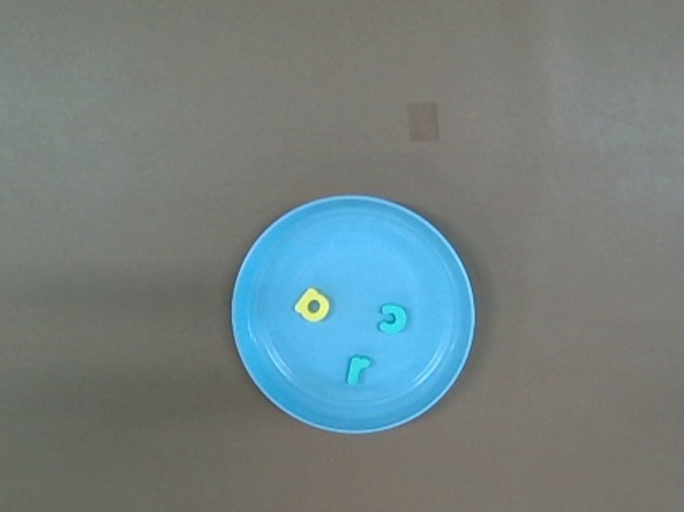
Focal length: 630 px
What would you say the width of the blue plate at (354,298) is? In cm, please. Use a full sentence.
The blue plate at (354,298) has a width of 19.8 cm.
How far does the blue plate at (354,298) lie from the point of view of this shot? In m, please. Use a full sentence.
From the viewpoint of this photo, the blue plate at (354,298) is 0.531 m away.
